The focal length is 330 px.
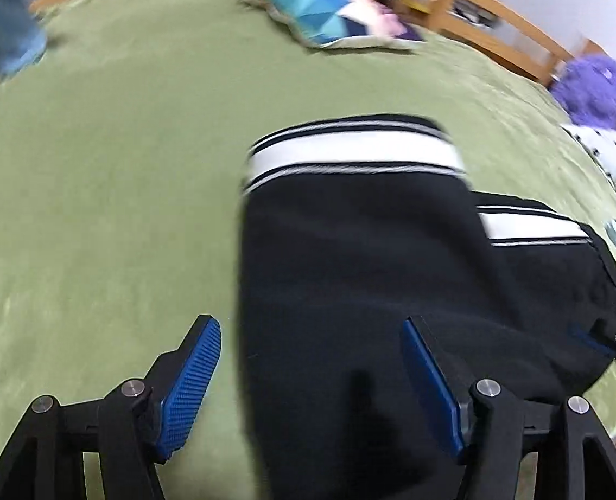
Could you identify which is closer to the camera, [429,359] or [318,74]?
[429,359]

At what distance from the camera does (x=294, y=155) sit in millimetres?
234

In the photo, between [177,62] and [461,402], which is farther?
[177,62]

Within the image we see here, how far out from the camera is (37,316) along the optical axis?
166mm

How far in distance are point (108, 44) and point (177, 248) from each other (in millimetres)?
447

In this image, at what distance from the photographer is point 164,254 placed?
8.78 inches

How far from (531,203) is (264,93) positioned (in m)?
0.36

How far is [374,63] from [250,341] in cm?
59.7

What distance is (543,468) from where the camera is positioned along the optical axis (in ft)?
0.18

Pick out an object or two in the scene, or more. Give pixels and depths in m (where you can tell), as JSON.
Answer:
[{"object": "colourful pillow", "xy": [343, 17], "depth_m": 0.518}, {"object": "purple plush", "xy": [592, 87]}, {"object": "green bed cover", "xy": [71, 212], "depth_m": 0.220}]

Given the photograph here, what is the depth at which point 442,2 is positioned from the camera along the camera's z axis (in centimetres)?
83.9

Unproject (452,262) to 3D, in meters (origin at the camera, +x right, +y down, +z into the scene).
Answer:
(0.096, 0.009, 0.209)

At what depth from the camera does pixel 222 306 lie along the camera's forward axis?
213 mm

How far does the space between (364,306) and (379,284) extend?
19 millimetres

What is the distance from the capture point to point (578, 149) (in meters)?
0.78

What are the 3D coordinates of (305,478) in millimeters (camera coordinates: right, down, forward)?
(-1, 108, 131)

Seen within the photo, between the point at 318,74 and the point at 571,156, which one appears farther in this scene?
the point at 571,156

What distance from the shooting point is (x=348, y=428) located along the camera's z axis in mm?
141
